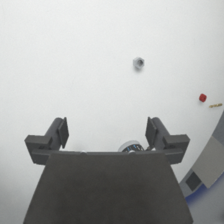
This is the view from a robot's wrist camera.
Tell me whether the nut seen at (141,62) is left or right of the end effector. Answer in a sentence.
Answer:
Relative to the gripper, the nut seen at (141,62) is on the right.
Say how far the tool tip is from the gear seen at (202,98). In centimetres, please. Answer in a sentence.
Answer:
The gear seen at (202,98) sits 34.8 centimetres from the gripper's fingertips.
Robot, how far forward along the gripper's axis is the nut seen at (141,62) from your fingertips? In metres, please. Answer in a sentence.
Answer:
For the fingertips to be even with the nut seen at (141,62), the arm must advance 0.137 metres.
